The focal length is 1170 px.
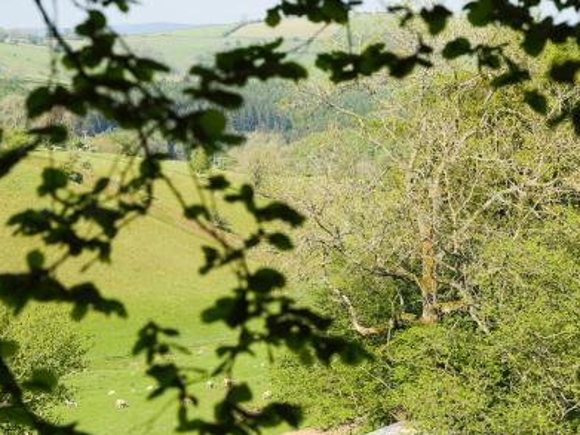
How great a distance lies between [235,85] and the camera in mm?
4994

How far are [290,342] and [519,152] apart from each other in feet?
117

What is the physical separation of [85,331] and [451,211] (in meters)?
43.7

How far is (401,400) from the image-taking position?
3030 cm

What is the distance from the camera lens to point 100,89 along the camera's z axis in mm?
4834

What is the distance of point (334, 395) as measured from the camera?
1460 inches

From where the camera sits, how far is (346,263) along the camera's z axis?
3664 cm

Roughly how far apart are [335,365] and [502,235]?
7.64 meters

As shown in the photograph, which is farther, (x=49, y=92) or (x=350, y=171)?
(x=350, y=171)

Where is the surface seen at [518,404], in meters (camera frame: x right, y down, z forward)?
(4.84, 3.96, 24.66)

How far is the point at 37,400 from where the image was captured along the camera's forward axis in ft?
109

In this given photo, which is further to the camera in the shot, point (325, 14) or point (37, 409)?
point (37, 409)

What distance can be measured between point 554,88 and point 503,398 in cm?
1798

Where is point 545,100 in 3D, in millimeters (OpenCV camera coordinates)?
(1218, -558, 5623)

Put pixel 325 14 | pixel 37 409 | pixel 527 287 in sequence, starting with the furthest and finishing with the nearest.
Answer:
1. pixel 37 409
2. pixel 527 287
3. pixel 325 14

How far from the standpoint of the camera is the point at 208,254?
506cm

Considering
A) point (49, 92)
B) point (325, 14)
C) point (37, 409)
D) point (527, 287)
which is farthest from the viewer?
point (37, 409)

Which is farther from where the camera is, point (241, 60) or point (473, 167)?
point (473, 167)

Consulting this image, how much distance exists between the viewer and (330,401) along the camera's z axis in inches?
1451

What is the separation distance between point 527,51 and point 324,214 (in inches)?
1189

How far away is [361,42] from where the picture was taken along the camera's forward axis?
119 feet

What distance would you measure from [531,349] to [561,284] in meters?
1.53

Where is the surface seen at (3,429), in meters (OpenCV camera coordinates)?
(-7.91, 5.86, 31.89)
